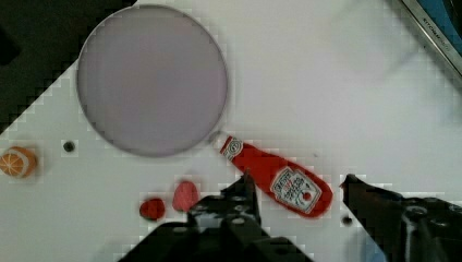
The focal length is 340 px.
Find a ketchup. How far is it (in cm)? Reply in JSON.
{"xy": [292, 186], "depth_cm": 50.8}
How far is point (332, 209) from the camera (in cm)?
56.3
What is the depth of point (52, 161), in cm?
55.0
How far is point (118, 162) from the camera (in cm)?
55.3
